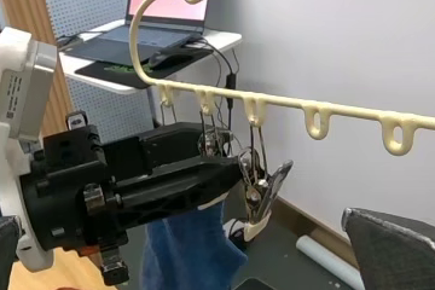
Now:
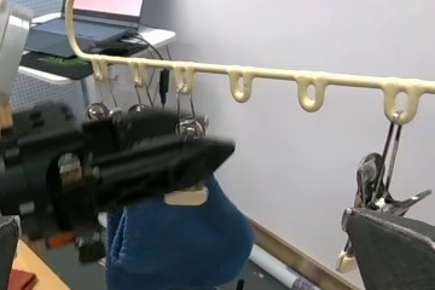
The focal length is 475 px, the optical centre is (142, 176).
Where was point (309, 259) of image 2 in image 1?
hidden
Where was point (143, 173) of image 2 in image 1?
moved
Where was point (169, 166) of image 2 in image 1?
moved
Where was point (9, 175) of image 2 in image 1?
moved
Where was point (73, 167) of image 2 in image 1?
moved
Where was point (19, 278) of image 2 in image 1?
out of view
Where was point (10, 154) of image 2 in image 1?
moved
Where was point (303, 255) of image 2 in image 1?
hidden
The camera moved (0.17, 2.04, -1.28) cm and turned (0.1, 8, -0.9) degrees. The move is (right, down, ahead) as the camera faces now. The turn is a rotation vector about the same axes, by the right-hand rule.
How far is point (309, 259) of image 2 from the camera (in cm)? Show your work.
Same point in image 1: hidden, so can't triangulate
Depth by eye ≈ 119.8 cm
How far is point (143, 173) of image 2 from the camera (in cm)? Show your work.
Same point in image 1: it moved, so can't triangulate
Depth by eye ≈ 20.6 cm
